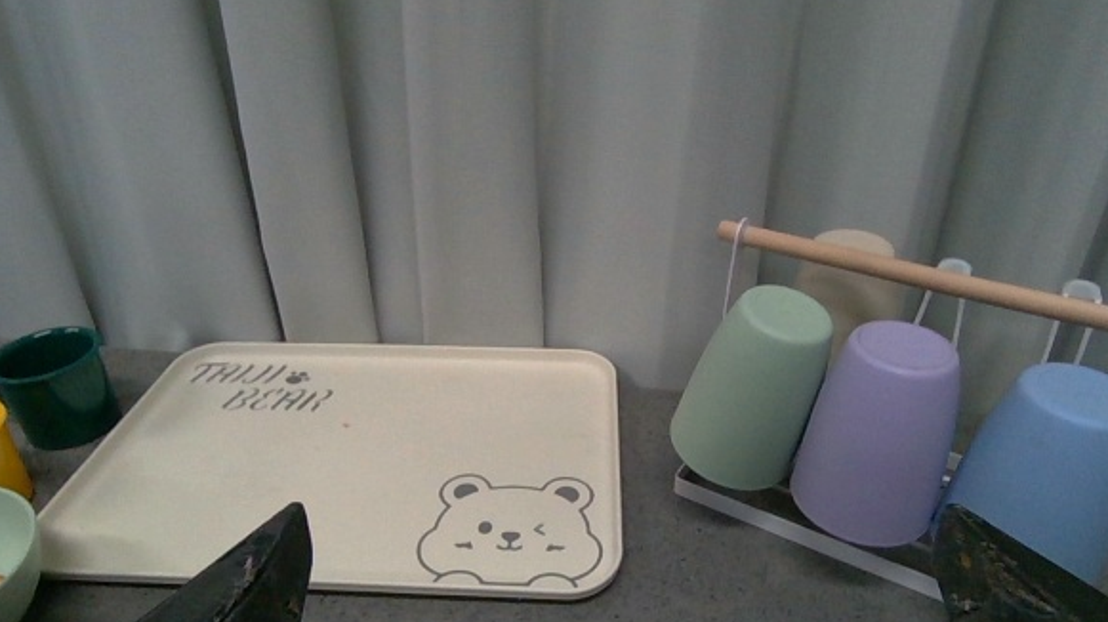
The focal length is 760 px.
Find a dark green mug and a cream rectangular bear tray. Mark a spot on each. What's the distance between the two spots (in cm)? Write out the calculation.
Dark green mug: at (50, 373), depth: about 53.7 cm
Cream rectangular bear tray: at (449, 468), depth: about 54.3 cm
Offset across the image: about 29.2 cm
Depth offset = 54.3 - 53.7 = 0.6 cm
Total distance = sqrt(offset across the image^2 + depth offset^2) = sqrt(29.2^2 + 0.6^2) = 29.2 cm
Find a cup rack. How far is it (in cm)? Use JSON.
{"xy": [769, 510], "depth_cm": 48.7}
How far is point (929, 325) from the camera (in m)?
0.475
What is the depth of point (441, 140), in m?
0.542
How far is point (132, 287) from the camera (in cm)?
67.1
